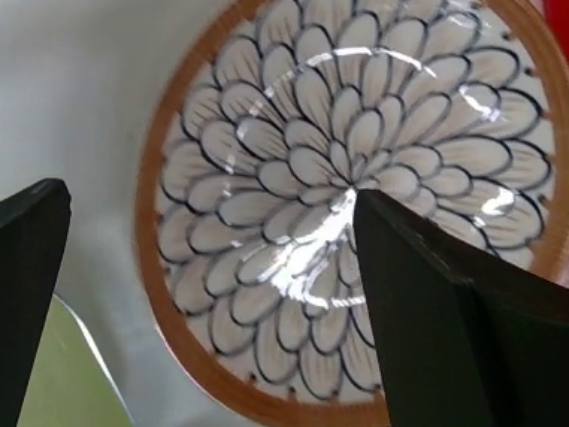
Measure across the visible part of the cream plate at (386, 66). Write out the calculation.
Real span: about 20.0 cm
Edge pixels: (168, 339), (538, 14)
Apparent span = sqrt((538 - 168)^2 + (339 - 14)^2) = 492 px
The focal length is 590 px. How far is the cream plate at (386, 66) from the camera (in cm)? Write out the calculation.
Depth = focal length * real span / apparent span = 590 * 20.0 / 492 = 24.0 cm
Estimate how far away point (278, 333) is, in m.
0.26
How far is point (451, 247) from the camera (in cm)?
10.2
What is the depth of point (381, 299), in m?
0.12
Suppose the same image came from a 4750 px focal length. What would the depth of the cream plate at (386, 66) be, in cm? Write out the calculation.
Depth = focal length * real span / apparent span = 4750 * 20.0 / 492 = 193.1 cm
